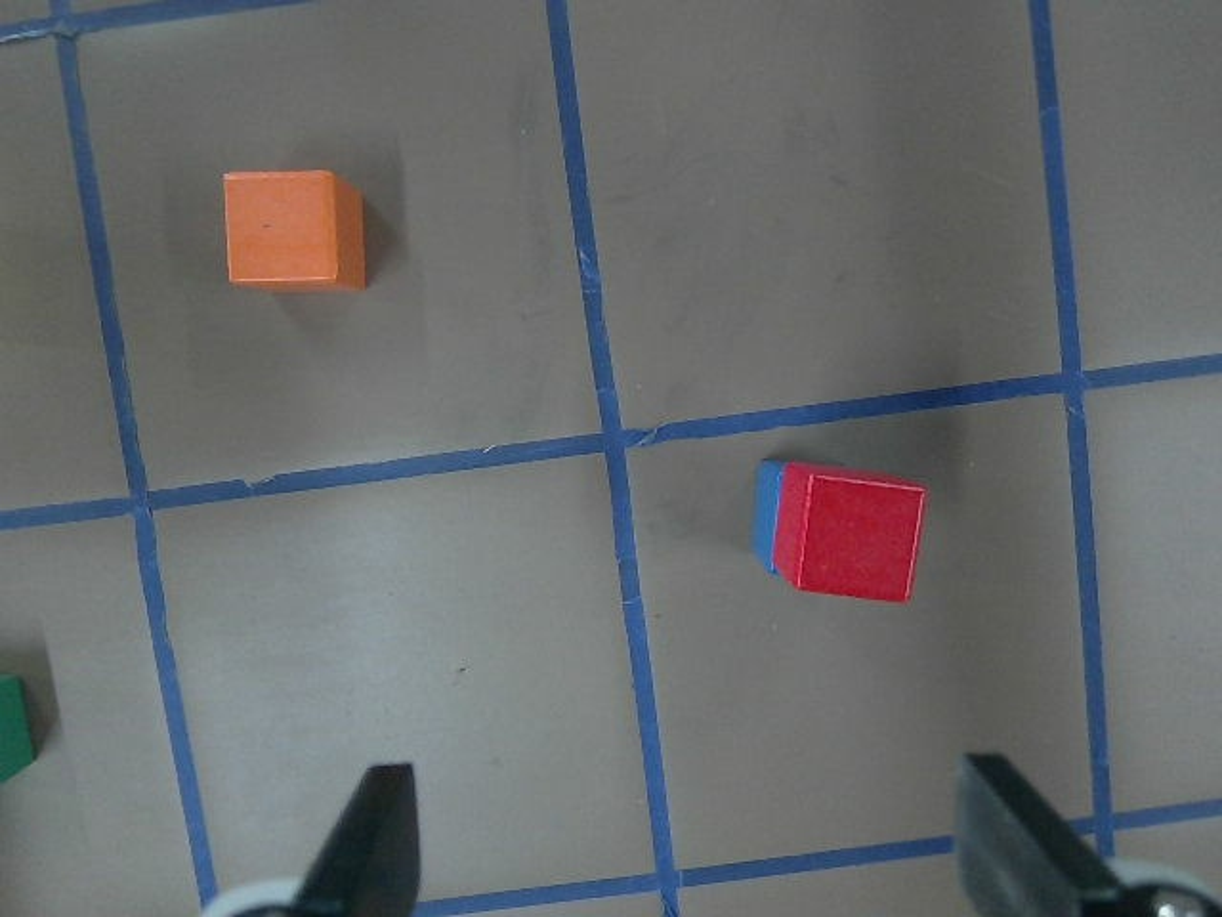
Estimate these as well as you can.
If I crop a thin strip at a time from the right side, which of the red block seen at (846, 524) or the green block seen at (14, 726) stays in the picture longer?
the green block
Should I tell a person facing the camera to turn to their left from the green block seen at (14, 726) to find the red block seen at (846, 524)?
yes
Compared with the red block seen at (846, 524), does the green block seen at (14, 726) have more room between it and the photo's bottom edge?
no
